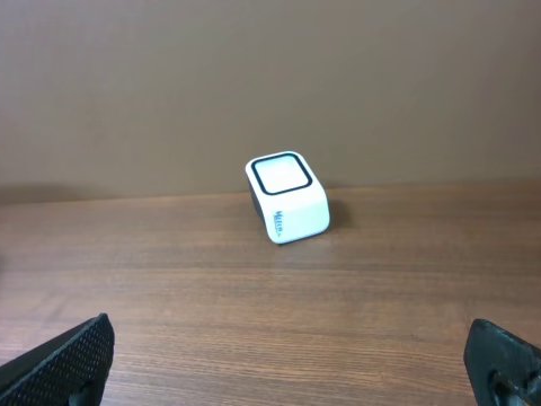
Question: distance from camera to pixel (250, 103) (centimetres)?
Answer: 59.5

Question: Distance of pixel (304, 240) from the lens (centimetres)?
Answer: 49.5

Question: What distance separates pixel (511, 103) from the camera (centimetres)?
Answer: 50.5

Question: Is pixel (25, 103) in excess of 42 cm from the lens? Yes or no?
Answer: Yes.

